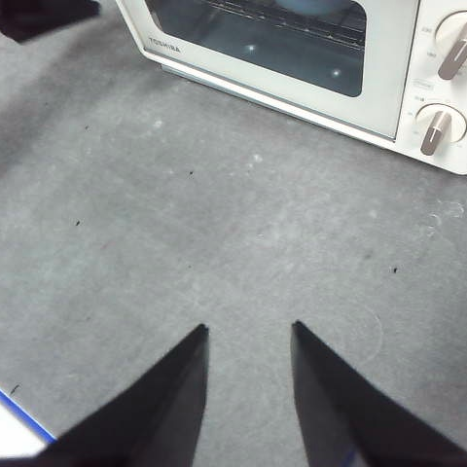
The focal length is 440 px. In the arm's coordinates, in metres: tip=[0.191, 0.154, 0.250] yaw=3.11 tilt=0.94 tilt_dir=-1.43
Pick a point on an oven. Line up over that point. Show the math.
Oven: pixel (387, 88)
Going straight down, the gripper lands at: (317, 436)
Offset right in the picture ≈ 0.078 m
Offset up in the picture ≈ 0.226 m
Picture right, in the arm's axes = (cos(yaw), sin(yaw)) = (cos(3.11), sin(3.11)) = (-1.000, 0.032)
Picture up, in the arm's axes = (-sin(yaw), cos(yaw)) = (-0.032, -1.000)
Move = offset right * picture right + offset up * picture up = 0.078 * (-1.000, 0.032) + 0.226 * (-0.032, -1.000) = (-0.085, -0.224) m
Target = tip + move = (0.191, 0.154) + (-0.085, -0.224) = (0.106, -0.070) m
Distance to move = sqrt((-0.085)^2 + (-0.224)^2) = 0.240 m
Lined up to begin with (within 0.02 m)? 0.240 >= 0.02, so no
